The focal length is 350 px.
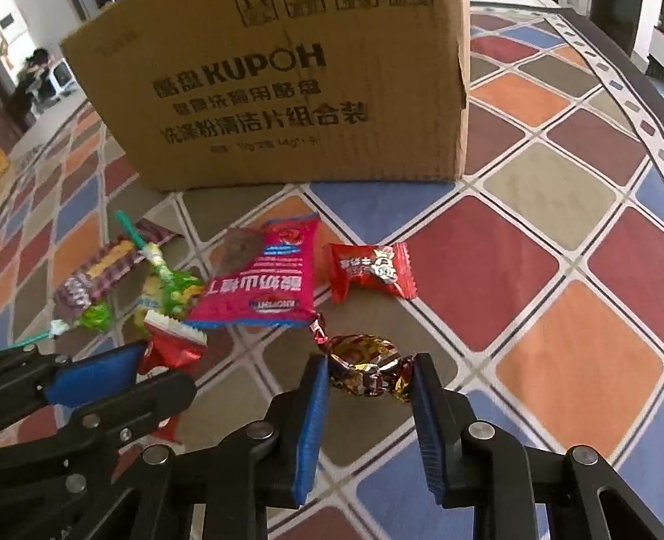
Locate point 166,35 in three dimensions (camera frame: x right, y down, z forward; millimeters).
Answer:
(-84, -112, 130)

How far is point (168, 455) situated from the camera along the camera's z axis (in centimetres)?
6.9

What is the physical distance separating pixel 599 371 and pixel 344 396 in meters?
0.112

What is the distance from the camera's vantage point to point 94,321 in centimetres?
17.6

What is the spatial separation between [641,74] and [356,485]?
0.443 meters

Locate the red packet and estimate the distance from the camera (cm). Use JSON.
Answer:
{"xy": [173, 344], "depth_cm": 13.0}

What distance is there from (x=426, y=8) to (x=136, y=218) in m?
0.245

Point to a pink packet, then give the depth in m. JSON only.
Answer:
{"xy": [267, 281], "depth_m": 0.144}

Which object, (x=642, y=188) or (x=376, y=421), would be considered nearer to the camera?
(x=376, y=421)

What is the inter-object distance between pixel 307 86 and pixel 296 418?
0.456 feet

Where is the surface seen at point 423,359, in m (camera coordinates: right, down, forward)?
(0.030, 0.030, 0.111)

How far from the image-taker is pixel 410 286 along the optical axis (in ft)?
0.520

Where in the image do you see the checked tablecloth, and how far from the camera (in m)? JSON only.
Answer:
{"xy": [565, 333], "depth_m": 0.129}

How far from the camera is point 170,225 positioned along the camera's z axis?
0.229 metres

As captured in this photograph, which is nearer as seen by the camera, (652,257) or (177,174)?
(652,257)

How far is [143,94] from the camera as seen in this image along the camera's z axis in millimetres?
165

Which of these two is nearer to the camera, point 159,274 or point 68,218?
point 159,274

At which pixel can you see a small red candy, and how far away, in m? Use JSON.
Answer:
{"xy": [370, 270], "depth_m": 0.155}

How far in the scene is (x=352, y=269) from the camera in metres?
0.156

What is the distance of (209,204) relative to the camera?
23.0cm

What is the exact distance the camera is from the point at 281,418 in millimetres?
88
